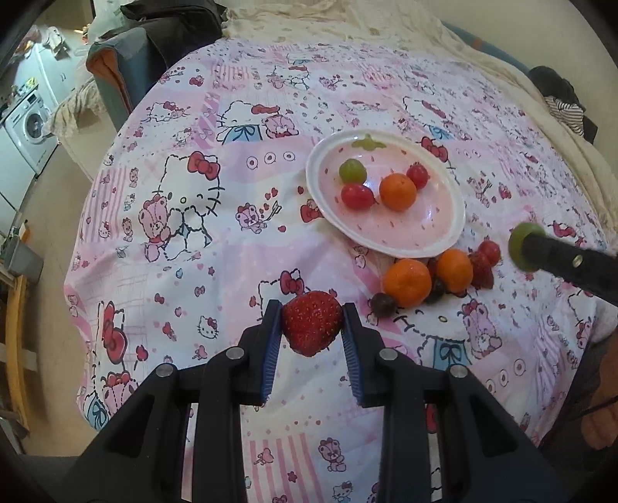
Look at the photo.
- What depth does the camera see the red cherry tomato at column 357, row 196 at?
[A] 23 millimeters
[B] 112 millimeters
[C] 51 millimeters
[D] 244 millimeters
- D
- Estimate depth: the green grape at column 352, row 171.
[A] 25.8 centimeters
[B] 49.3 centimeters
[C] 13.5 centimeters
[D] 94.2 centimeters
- A
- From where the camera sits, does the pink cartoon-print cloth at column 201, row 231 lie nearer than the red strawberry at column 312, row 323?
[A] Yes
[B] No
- B
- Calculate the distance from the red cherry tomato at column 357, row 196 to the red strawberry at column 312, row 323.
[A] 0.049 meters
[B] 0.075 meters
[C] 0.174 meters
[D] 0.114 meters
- C
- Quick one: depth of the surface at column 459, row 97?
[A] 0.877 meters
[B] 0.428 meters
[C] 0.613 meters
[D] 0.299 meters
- B
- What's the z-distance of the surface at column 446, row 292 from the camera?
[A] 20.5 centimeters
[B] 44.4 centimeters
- A
